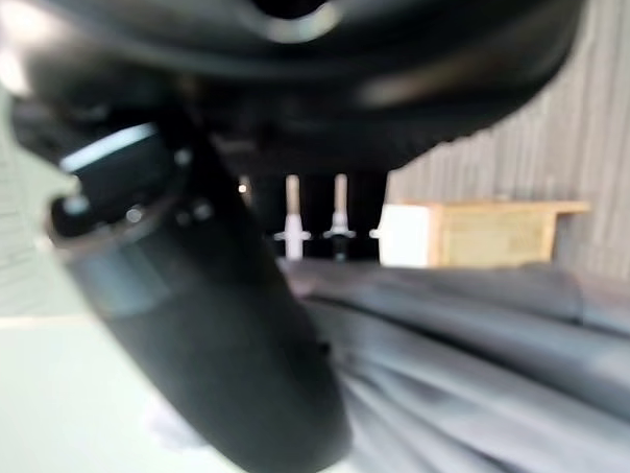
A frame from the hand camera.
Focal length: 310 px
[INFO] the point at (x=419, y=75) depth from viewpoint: 2.1 inches
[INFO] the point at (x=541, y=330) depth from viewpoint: 3.1 inches
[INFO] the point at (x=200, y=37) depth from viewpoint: 1.8 inches
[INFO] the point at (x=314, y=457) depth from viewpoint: 3.0 inches
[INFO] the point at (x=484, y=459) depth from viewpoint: 3.1 inches
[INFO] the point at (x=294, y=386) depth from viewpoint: 2.7 inches
